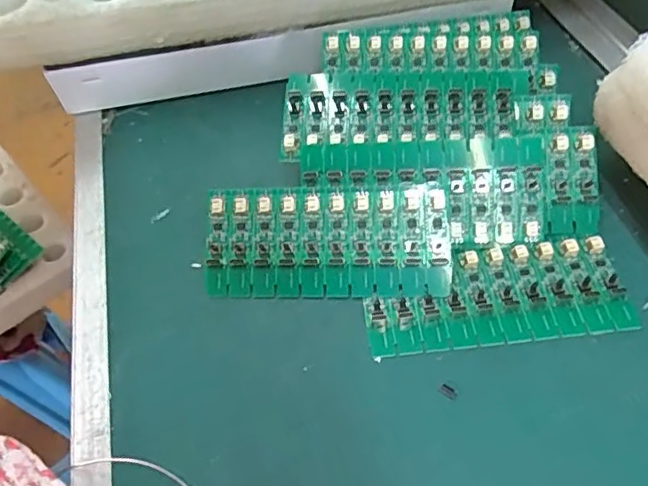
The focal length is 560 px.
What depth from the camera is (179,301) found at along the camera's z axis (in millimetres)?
324

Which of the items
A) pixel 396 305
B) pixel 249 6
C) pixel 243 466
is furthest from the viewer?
pixel 249 6

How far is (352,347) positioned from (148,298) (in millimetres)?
122

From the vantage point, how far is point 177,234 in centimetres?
35.3

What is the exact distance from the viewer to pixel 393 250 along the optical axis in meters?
0.315

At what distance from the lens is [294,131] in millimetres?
346

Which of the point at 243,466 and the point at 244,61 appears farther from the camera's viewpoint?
the point at 244,61

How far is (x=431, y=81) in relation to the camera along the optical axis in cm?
35.2

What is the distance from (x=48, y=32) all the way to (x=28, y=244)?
313 mm

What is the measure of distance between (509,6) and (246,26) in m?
0.197

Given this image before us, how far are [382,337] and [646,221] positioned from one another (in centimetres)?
17.2

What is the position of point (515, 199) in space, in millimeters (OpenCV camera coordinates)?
(110, -25, 323)

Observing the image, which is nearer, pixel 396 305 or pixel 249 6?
pixel 396 305

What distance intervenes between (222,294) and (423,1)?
25.8 cm

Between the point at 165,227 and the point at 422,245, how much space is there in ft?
0.535

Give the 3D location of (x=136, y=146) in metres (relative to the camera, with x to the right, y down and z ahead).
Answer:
(-0.134, -0.069, 0.404)

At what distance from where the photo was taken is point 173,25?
1.292ft

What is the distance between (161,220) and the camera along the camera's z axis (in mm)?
364

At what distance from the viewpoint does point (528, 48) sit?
0.360 meters

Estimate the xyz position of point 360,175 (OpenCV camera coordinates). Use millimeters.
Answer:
(21, -39, 328)

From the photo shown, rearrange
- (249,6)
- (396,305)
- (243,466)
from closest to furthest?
(243,466) → (396,305) → (249,6)

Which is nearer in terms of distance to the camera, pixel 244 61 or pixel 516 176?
pixel 516 176

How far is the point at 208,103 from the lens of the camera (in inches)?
17.10
